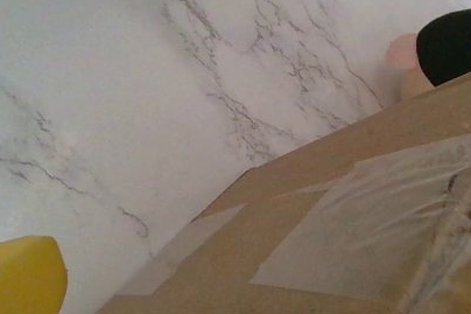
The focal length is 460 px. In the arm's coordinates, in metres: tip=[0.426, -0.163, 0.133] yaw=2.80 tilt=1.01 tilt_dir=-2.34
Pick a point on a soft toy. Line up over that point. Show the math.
Soft toy: pixel (470, 39)
Where the gripper would land: (210, 271)
Gap right in the image ≈ 0.157 m
Gap up in the image ≈ 0.134 m
Image right, in the arm's axes = (cos(yaw), sin(yaw)) = (cos(2.80), sin(2.80)) = (-0.942, 0.335)
Image up, in the arm's axes = (-sin(yaw), cos(yaw)) = (-0.335, -0.942)
Move = gap right × image right + gap up × image up = 0.157 × (-0.942, 0.335) + 0.134 × (-0.335, -0.942) = (-0.193, -0.074) m
Target = tip + move = (0.426, -0.163) + (-0.193, -0.074) = (0.233, -0.237) m
Length of the move = √((-0.193)² + (-0.074)²) = 0.207 m
Already lined up (within 0.02 m)? 0.207 ≥ 0.02, so no
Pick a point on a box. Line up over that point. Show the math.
Box: pixel (353, 272)
Where the gripper would land: (210, 271)
Gap right in the image ≈ 0.007 m
Gap up in the image ≈ -0.002 m
Image right, in the arm's axes = (cos(yaw), sin(yaw)) = (cos(2.80), sin(2.80)) = (-0.942, 0.335)
Image up, in the arm's axes = (-sin(yaw), cos(yaw)) = (-0.335, -0.942)
Move = gap right × image right + gap up × image up = 0.007 × (-0.942, 0.335) + (-0.002) × (-0.335, -0.942) = (-0.006, 0.004) m
Target = tip + move = (0.426, -0.163) + (-0.006, 0.004) = (0.420, -0.159) m
Length of the move = √((-0.006)² + 0.004²) = 0.007 m
Already lined up (within 0.02 m)? 0.007 < 0.02, so yes
